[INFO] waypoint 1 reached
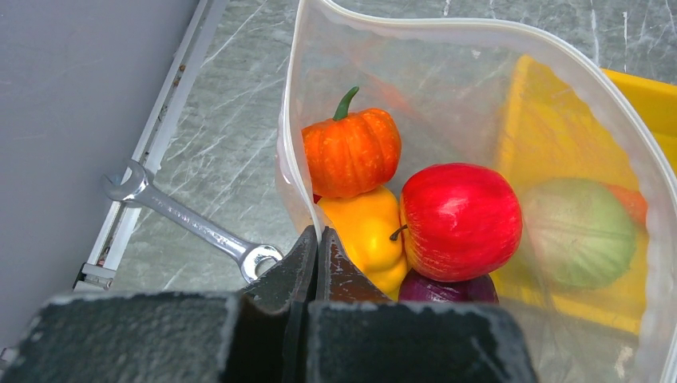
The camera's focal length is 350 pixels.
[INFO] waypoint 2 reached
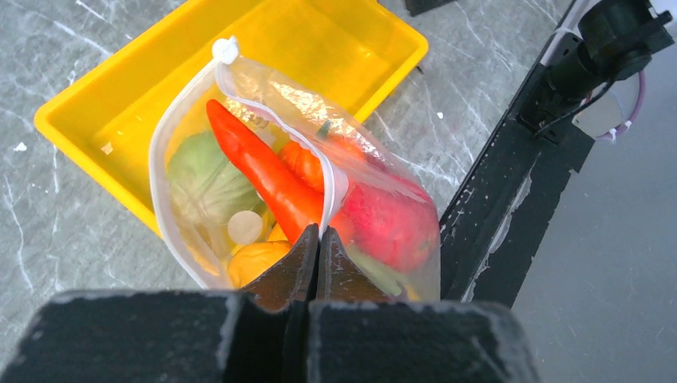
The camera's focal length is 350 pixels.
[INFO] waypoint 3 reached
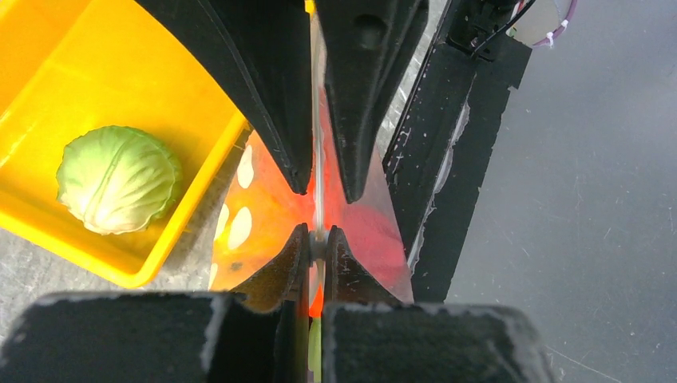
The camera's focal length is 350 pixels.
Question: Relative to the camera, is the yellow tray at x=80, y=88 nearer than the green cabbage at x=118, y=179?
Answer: nope

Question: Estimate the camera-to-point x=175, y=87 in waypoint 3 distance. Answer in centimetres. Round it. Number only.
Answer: 38

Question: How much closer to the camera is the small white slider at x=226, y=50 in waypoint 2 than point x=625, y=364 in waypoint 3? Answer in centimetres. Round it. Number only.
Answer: 17

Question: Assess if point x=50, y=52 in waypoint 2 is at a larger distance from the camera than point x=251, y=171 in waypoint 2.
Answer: yep

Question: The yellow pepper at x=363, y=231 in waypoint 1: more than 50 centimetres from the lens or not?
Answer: nope

